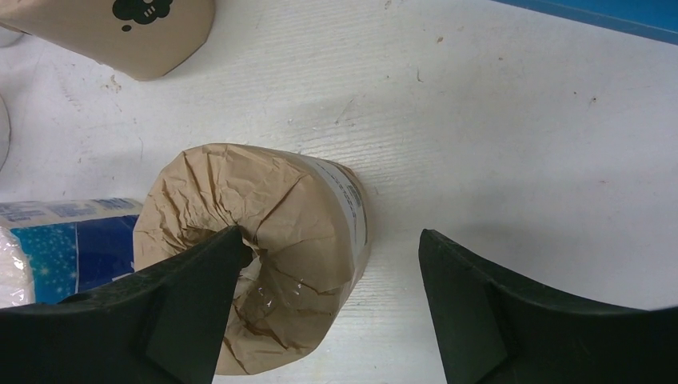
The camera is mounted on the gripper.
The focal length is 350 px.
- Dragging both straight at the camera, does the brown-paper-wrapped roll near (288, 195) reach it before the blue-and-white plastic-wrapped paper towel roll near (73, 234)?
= yes
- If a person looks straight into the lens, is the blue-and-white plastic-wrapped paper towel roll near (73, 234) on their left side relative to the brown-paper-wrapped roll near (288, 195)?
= no
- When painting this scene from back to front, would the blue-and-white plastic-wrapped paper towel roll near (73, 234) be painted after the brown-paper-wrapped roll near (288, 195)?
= no
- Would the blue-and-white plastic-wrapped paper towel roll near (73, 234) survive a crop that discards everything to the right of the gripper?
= yes
